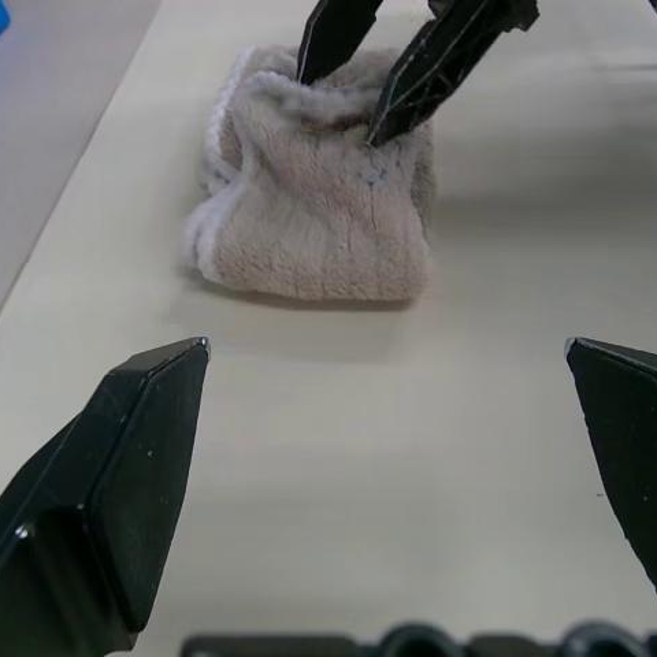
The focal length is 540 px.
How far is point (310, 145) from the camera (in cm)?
23.0
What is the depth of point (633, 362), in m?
0.082
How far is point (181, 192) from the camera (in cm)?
29.8
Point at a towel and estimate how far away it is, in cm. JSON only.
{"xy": [318, 205], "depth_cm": 22.9}
